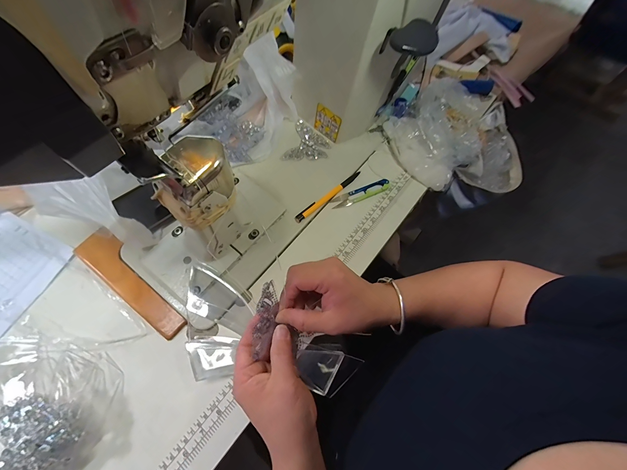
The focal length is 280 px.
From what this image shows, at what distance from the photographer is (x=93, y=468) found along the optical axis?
312 millimetres

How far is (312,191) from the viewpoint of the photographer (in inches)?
18.29

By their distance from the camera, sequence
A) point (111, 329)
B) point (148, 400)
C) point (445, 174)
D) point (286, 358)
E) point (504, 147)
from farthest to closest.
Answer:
point (504, 147)
point (445, 174)
point (111, 329)
point (148, 400)
point (286, 358)

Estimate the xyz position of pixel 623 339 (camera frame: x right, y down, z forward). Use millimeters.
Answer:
(215, 73, 193)

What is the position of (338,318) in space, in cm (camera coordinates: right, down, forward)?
(2.5, 8.4, 27.8)

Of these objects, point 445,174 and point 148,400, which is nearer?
point 148,400

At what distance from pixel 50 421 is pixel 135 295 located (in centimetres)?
14.8

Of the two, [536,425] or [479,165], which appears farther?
[479,165]

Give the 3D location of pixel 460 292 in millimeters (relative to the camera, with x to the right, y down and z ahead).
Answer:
(177, 70, 336)

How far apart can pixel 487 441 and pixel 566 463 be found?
1.85 inches

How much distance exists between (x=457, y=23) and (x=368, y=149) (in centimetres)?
35.3

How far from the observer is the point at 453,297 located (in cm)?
33.3

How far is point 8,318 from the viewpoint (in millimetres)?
377

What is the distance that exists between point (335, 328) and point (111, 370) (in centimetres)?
29.8

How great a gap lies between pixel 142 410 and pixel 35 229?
0.335 metres

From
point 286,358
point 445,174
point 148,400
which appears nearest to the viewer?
point 286,358

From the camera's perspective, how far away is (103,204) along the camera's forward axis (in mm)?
330

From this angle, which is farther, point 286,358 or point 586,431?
point 286,358

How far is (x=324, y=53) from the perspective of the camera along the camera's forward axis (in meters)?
0.377

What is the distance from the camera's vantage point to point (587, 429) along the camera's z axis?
6.62 inches

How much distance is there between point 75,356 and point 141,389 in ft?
0.327

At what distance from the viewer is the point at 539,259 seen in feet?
4.561

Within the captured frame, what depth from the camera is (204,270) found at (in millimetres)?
384
